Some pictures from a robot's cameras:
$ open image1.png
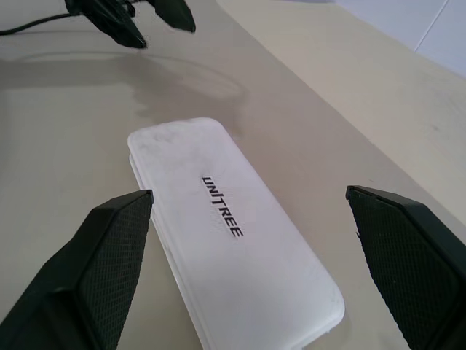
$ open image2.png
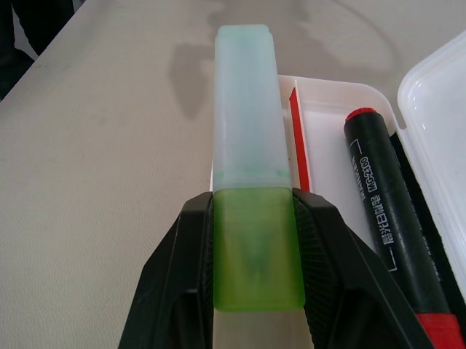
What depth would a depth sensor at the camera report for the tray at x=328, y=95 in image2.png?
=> Approximately 163 mm.
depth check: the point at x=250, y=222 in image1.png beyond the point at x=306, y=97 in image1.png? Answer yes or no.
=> No.
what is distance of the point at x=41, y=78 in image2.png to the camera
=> It's 169 mm away.
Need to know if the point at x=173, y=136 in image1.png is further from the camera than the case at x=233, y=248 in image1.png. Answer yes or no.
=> Yes.
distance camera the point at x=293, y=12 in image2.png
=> It's about 234 mm away.
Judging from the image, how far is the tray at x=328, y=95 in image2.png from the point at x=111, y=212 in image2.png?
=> I'd say 130 mm.
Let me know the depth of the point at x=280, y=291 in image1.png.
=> Roughly 175 mm.
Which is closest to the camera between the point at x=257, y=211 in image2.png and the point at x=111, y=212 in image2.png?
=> The point at x=257, y=211 in image2.png is closest.
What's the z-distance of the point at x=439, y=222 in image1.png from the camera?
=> Its depth is about 68 mm.
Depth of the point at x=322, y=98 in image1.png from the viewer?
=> Roughly 426 mm.
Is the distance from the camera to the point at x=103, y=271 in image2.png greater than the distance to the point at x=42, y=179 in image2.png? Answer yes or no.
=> No.
